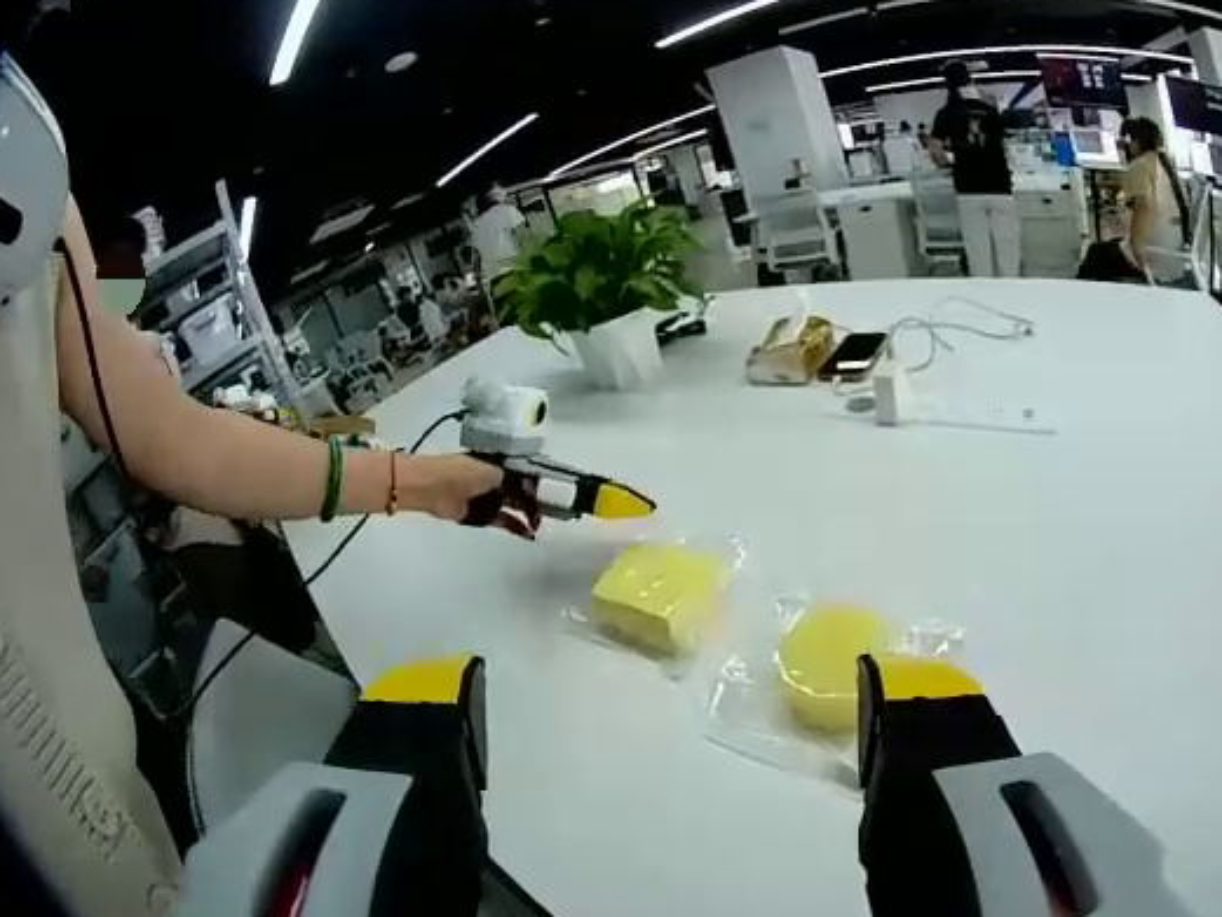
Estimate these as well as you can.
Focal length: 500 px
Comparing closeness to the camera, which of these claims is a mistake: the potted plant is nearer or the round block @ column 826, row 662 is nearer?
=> the potted plant is nearer
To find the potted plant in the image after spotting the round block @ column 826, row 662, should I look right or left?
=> left
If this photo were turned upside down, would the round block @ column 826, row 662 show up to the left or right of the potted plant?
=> left
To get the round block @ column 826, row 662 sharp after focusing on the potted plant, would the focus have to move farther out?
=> no
